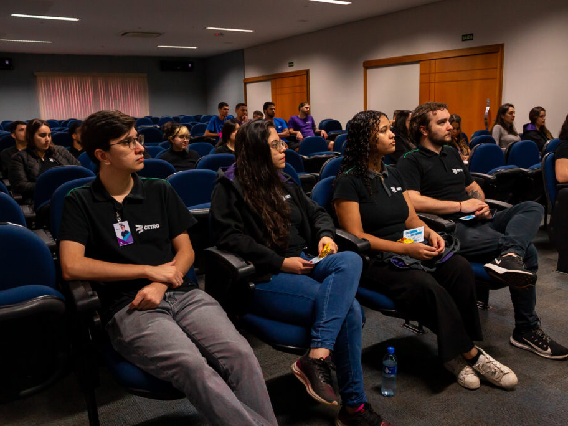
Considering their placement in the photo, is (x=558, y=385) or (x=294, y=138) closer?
(x=558, y=385)

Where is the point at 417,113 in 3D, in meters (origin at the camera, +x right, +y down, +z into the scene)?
(0.84, -0.63, 2.97)

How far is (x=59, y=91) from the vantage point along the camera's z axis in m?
18.0

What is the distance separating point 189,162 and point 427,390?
11.1 ft

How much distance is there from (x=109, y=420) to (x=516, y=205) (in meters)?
2.36

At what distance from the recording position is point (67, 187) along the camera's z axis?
2.57 m

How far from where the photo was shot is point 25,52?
16819 mm

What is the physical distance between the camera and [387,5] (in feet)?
31.1

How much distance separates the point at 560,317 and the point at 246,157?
2234 mm

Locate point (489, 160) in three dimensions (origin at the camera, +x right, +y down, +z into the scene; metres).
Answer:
(2.04, -0.52, 4.69)

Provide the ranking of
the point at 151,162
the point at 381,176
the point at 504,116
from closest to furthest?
the point at 381,176
the point at 151,162
the point at 504,116

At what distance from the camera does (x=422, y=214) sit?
8.89ft

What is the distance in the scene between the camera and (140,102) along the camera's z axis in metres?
19.2

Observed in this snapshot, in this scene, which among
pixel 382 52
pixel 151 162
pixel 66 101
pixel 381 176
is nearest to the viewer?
pixel 381 176

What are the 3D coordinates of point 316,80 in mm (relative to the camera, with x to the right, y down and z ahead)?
(880, -3624, 12956)

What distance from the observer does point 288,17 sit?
1059cm

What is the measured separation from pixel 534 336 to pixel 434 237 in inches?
31.1

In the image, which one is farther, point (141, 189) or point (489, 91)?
point (489, 91)

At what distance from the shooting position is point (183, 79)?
776 inches

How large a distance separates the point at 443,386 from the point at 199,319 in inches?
50.0

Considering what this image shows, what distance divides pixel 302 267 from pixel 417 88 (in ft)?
29.1

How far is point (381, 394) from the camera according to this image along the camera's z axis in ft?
7.22

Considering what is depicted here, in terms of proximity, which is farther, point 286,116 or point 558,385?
point 286,116
